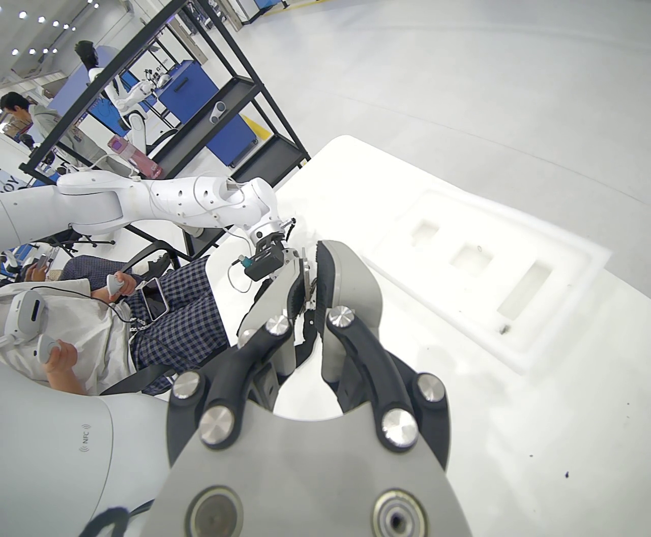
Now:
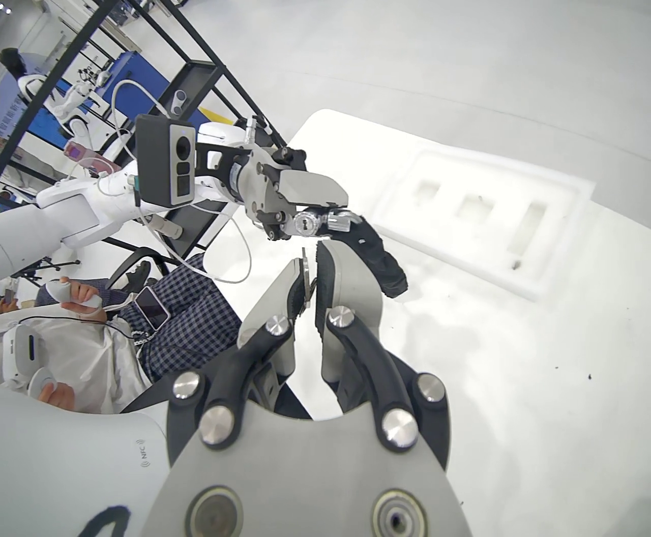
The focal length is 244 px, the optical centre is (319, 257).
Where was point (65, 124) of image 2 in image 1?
[124, 116]
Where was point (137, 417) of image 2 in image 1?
[96, 402]
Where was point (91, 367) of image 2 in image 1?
[85, 340]
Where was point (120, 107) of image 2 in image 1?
[172, 109]
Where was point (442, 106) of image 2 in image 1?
[477, 145]
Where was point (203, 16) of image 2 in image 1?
[268, 34]
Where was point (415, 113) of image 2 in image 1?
[449, 148]
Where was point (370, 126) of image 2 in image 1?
[384, 158]
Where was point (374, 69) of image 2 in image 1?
[415, 101]
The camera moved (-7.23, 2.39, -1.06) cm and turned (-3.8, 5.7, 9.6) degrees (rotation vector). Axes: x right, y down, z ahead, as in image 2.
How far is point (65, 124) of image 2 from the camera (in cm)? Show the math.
Match in image 1: (124, 116)
Lens distortion: too large to triangulate
Estimated depth ≈ 192.5 cm
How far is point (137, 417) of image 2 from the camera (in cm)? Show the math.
Match in image 1: (96, 402)
Lens distortion: too large to triangulate
Estimated depth ≈ 36.1 cm
